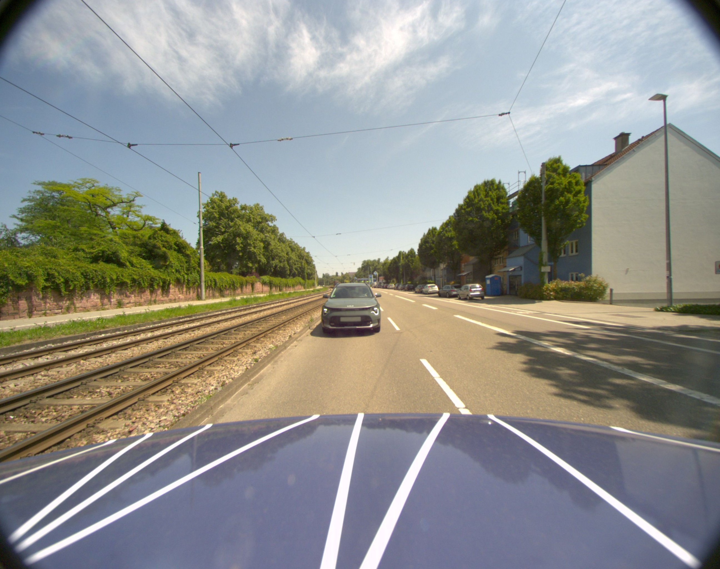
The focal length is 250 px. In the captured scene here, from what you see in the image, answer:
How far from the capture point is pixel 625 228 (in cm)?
1946

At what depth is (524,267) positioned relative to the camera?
24.0m

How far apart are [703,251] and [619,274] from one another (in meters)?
6.67

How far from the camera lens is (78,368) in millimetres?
5463

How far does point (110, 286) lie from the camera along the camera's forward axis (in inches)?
568

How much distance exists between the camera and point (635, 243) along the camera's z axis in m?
19.5

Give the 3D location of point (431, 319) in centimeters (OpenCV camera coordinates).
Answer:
(304, 140, 1092)

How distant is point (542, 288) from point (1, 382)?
83.2 feet

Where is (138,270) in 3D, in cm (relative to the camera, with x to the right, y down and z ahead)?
(-1486, -113, 1687)

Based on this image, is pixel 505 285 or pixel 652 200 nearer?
pixel 652 200

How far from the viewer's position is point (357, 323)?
7069 mm

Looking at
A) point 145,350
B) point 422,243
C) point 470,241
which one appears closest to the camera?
point 145,350

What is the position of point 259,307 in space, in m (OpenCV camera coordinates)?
(-7.55, 1.52, 18.72)

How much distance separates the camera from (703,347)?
249 inches

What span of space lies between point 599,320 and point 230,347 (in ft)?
47.3

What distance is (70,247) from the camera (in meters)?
16.9

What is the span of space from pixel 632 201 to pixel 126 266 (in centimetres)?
3595

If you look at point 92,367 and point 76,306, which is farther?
point 76,306

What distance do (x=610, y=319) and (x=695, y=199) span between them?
61.1 ft

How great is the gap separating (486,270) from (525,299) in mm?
14929

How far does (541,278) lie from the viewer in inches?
781

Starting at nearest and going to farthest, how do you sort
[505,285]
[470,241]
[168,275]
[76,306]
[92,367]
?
[92,367] → [76,306] → [168,275] → [470,241] → [505,285]

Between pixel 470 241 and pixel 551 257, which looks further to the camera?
pixel 470 241
